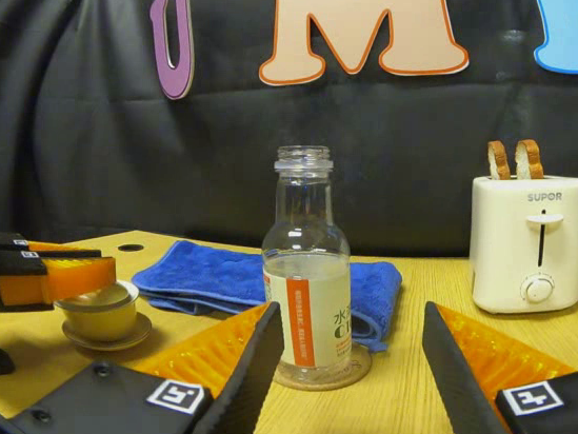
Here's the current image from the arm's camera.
Operator: Give the range difference of the spot at pixel (178, 72) relative to the round cork coaster near (344, 376). (in centimeters) No need to be exact. Just the number.
Robot: 37
Operator: Checking: how far is the folded blue towel near (213, 278) from my camera right now? (in centimeters) No need to be exact. Just the number.
Robot: 43
Operator: What depth does the camera see the cream ceramic teacup near (101, 313) at? (in centimeters) No need to be exact. Just the number.
Robot: 25
Operator: I'd like the distance from the camera to the spot at pixel (512, 15). (in centimeters) No need to be exact. Just the number.
Robot: 36
